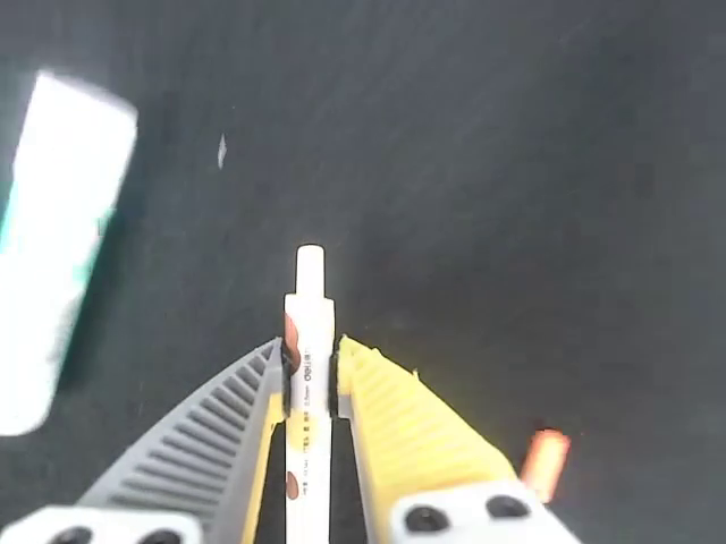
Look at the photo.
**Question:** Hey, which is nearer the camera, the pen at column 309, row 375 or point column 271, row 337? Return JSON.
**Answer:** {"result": "pen at column 309, row 375"}

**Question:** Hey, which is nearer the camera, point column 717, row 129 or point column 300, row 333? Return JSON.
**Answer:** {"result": "point column 300, row 333"}

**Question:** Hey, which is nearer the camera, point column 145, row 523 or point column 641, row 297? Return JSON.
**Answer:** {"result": "point column 145, row 523"}

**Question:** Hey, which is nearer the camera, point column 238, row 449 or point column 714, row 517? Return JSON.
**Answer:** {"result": "point column 238, row 449"}

